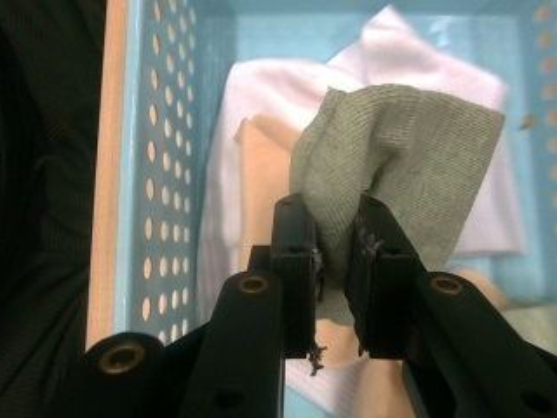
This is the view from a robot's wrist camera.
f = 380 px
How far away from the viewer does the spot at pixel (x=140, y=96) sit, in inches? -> around 5.5 inches
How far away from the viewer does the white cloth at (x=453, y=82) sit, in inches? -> around 8.2 inches
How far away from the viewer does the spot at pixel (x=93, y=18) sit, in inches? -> around 9.9 inches
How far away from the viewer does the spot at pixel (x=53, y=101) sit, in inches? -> around 9.8 inches
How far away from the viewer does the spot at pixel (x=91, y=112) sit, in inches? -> around 9.8 inches
